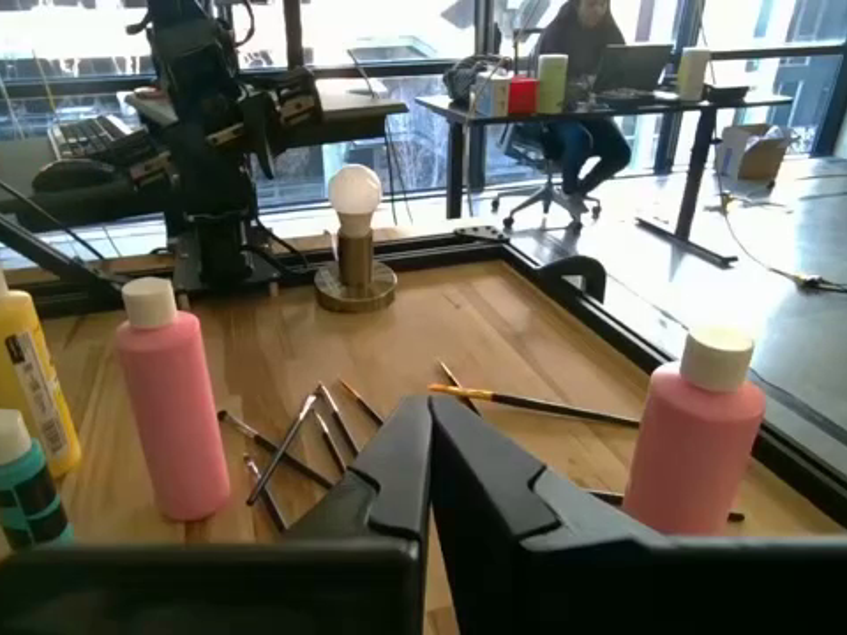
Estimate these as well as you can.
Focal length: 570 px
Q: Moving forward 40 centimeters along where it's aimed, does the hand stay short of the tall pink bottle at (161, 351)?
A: no
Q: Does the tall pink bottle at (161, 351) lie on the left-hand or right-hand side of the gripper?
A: left
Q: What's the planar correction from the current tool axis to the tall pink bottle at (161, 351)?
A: 13.5 centimeters left / 7.5 centimeters down
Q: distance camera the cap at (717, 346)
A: roughly 24.9 centimeters
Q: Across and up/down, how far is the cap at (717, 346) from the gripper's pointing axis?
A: 13.6 centimeters right / 4.4 centimeters down
